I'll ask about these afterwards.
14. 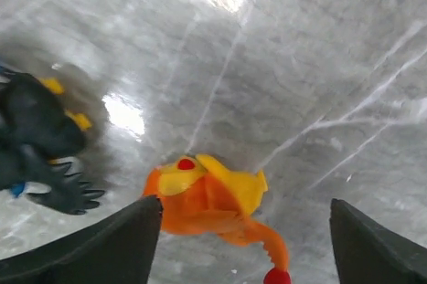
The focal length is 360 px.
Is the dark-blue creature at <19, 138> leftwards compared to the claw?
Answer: yes
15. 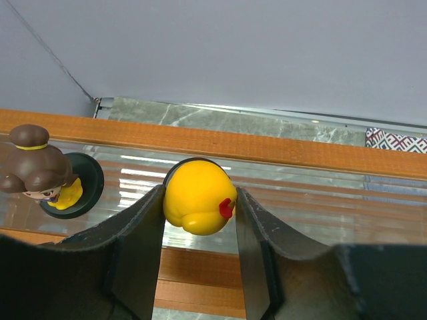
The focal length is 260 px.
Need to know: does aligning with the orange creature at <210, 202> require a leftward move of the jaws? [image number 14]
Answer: yes
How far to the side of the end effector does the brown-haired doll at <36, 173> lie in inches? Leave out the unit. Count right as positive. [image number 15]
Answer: -3.2
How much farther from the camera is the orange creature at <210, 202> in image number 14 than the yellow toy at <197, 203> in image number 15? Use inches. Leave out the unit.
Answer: 1.5
